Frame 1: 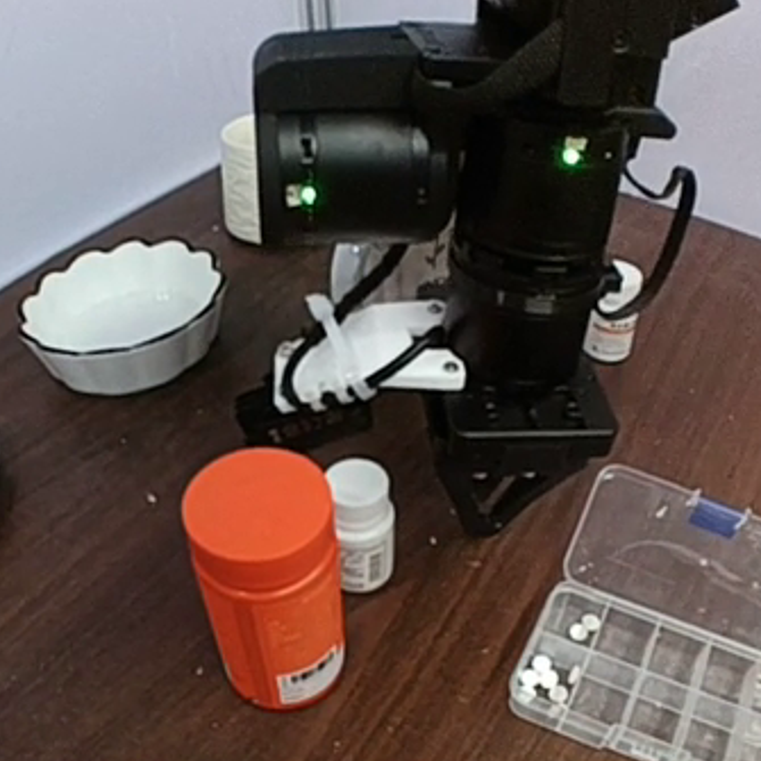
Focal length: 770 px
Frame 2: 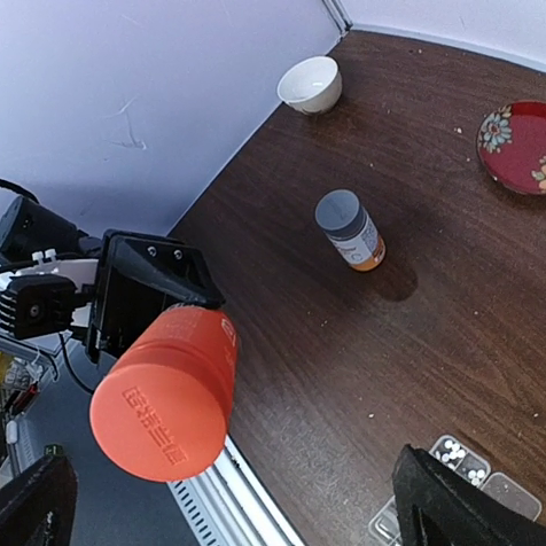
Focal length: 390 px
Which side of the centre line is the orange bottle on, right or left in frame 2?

left

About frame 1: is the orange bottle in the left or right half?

left

